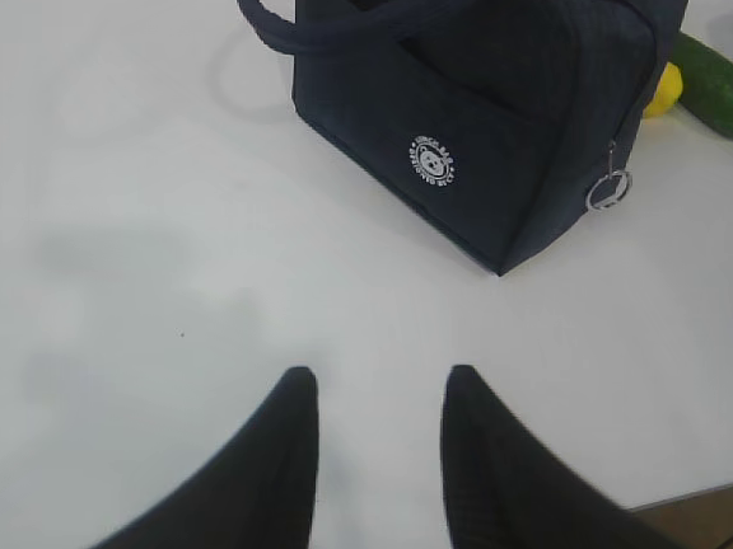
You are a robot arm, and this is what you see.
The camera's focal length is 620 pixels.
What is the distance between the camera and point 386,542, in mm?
It's roughly 316 mm from the lens.

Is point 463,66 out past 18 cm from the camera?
Yep.

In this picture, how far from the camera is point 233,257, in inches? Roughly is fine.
About 16 in from the camera.

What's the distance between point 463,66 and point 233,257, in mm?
Estimated: 189 mm.

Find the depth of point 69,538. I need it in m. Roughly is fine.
Depth: 0.32 m.

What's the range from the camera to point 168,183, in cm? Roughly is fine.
Roughly 44 cm from the viewpoint.

